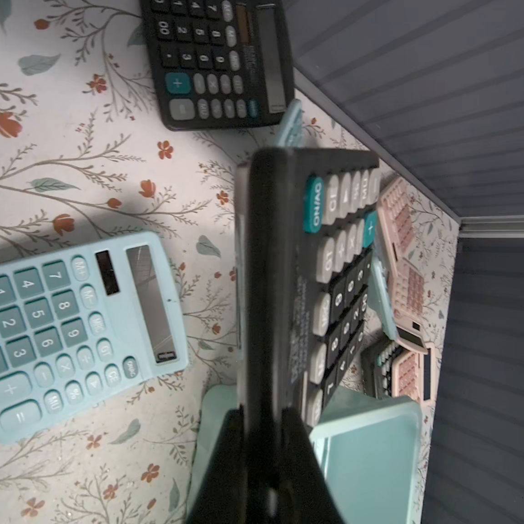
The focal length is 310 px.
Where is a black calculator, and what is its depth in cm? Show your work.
Position in the image: (217, 37)
Edge pixels: (148, 55), (290, 49)
Apparent size = √((290 − 148)² + (55 − 49)²) = 142 px
Physical size ≈ 14.5 cm
Distance from the camera = focal length × physical size / apparent size = 310 × 14.5 / 142 = 31.7 cm
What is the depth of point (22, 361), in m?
0.217
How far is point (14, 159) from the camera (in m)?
0.224
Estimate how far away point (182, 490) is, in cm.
31.6
